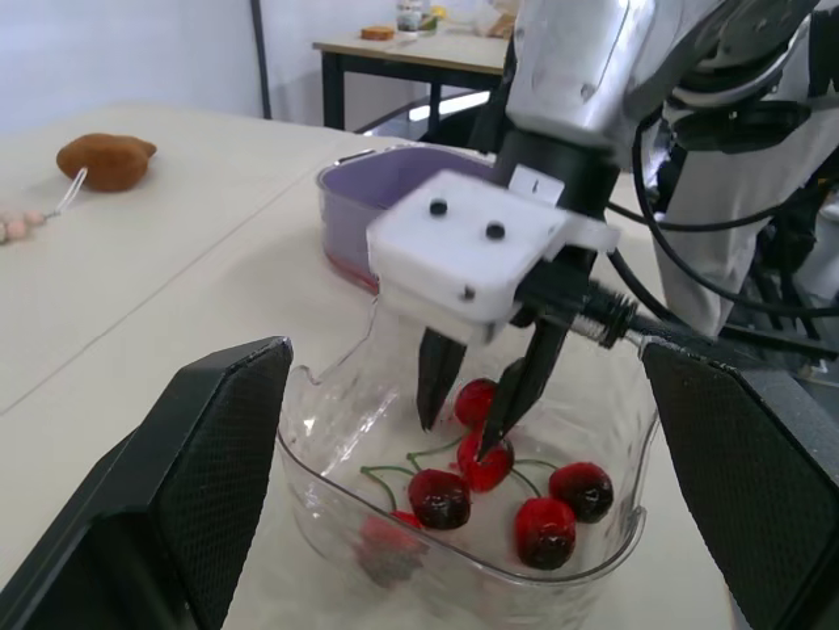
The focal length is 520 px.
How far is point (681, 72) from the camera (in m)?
0.18
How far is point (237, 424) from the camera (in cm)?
7.4
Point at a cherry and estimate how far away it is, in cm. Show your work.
Pixel: (438, 495)
Edges: (409, 500), (469, 500)
Size in the image = 469 - 409 = 60 px
Real size ≈ 2.7 cm
Depth = focal length · real size / size in the image = 520 · 2.7 / 60 = 23.4 cm
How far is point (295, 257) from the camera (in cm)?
43.5
